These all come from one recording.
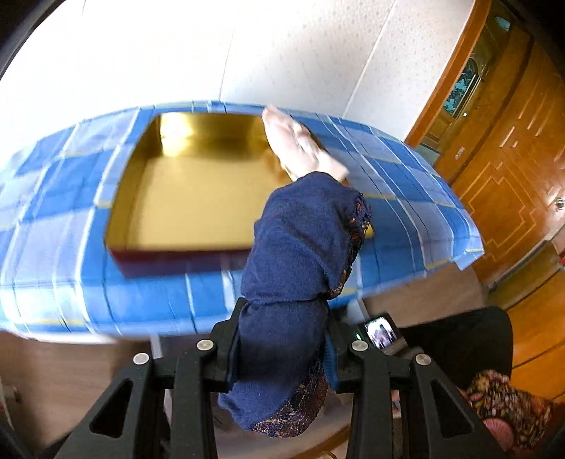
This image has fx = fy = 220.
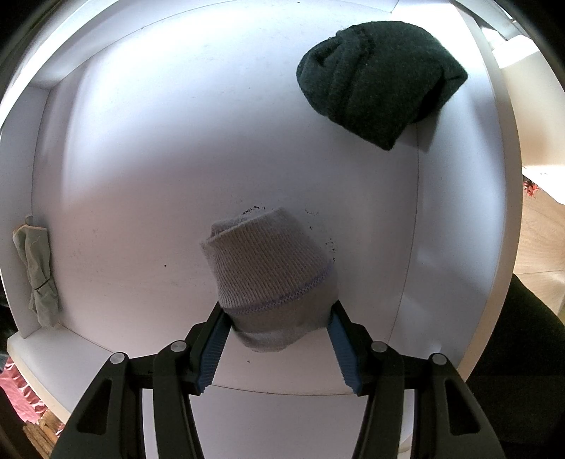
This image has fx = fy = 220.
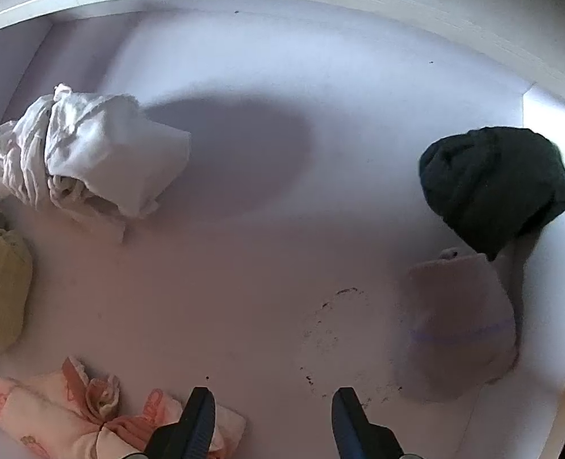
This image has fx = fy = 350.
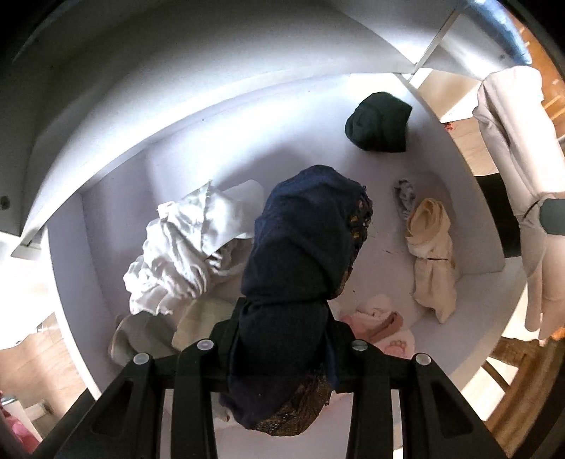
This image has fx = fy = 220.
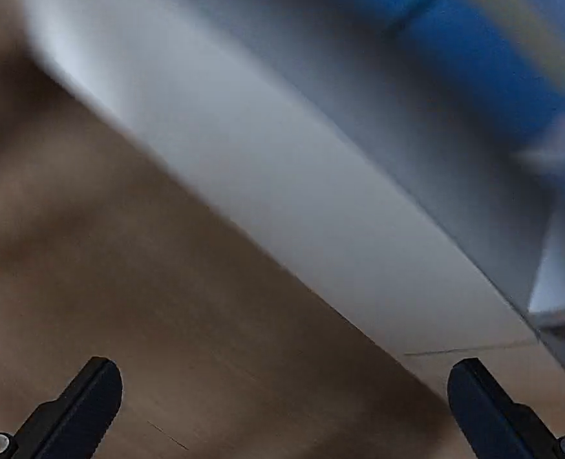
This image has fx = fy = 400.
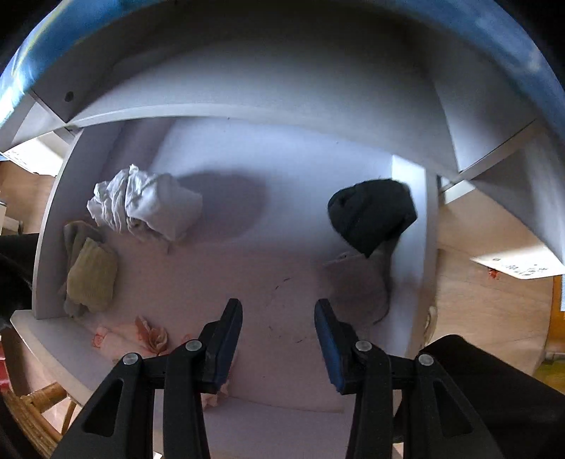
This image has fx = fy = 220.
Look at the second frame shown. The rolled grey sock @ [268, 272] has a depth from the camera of 9.6 cm.
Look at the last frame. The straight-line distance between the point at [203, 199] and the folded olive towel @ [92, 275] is 19.0 cm.
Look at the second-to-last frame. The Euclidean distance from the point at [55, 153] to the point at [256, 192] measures 27.9 cm.
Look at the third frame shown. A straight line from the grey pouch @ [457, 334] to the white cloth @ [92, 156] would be 24.4 cm long.
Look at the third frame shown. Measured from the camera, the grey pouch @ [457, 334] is 19.2 cm away.
